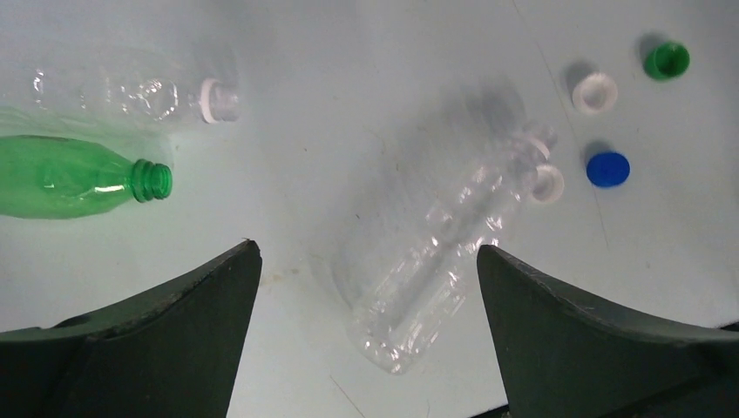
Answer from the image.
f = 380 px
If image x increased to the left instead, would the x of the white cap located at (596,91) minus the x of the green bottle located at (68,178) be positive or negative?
negative

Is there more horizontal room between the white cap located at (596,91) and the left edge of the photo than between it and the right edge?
yes

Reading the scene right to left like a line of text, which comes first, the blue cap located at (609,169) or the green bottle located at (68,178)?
the blue cap

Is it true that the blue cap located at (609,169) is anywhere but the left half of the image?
yes

